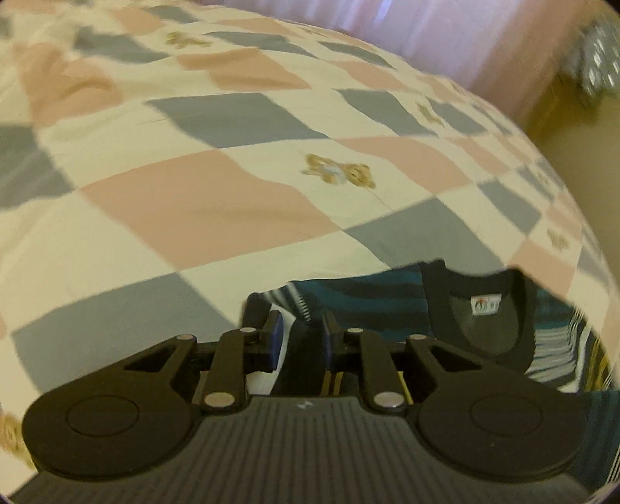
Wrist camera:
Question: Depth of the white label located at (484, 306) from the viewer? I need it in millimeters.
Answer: 245 mm

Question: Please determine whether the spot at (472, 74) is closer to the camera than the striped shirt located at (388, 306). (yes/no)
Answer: No

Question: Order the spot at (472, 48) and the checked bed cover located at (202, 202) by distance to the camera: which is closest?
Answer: The checked bed cover located at (202, 202)

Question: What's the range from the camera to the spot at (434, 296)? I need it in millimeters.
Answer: 224 mm

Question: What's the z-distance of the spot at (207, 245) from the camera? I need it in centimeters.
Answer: 18.8 cm

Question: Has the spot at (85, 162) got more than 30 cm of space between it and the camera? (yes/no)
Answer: No

